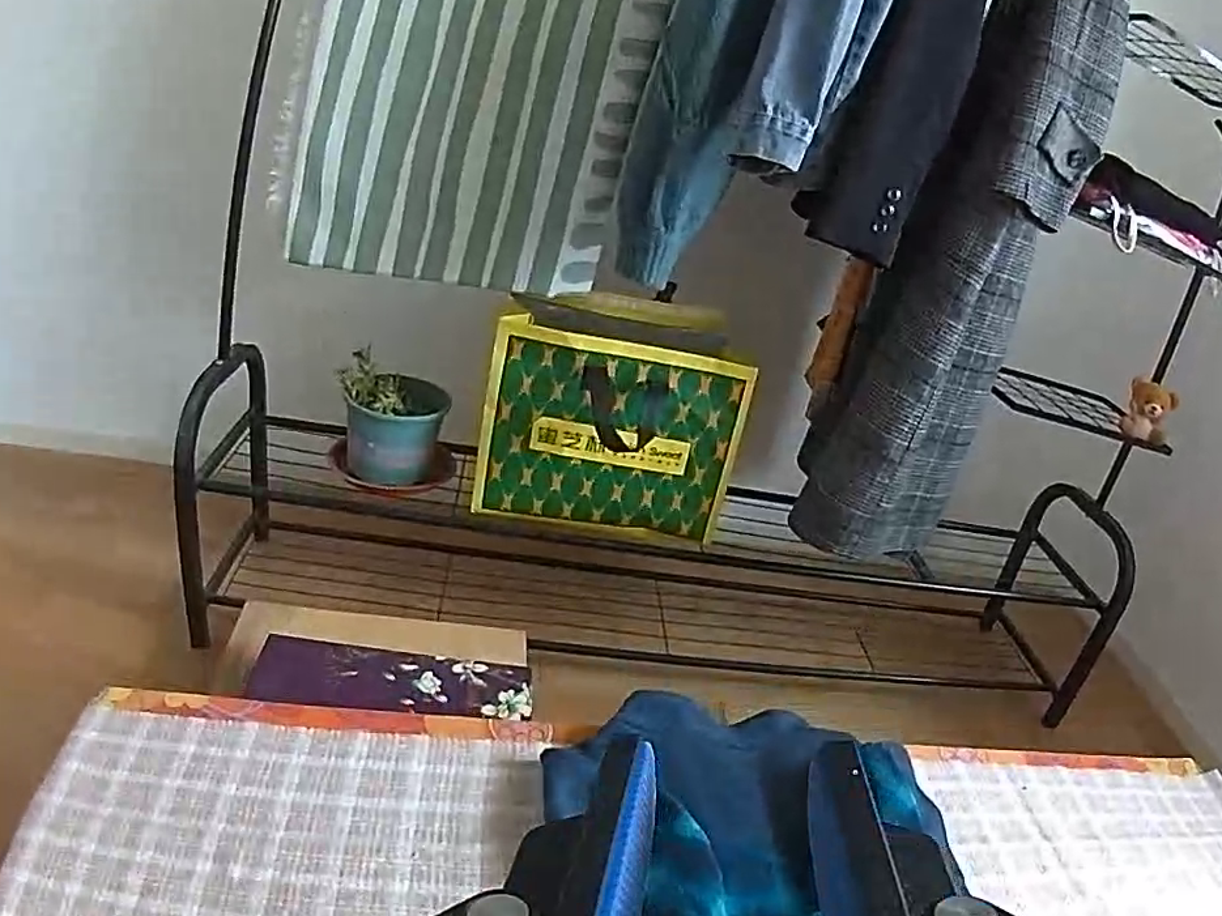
1. Would a sticker reading 'bigger of the pair' be misplaced if it went on the potted plant seen at (392, 413) rather than the yellow-green bag seen at (617, 437)? Answer in JSON.
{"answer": "yes"}
2. The potted plant seen at (392, 413) sits toward which compass direction, west or east, if this photo was taken with the camera level and looking north? Answer in JSON.
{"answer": "west"}
3. If this photo were mirrored by mistake, on which side of the grey plaid coat seen at (886, 448) would the potted plant seen at (392, 413) appear, left or right? Answer in JSON.
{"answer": "right"}
4. If the arm's fingers were set just wide enough for the yellow-green bag seen at (617, 437), would they be too narrow for the potted plant seen at (392, 413)? Answer in JSON.
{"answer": "no"}
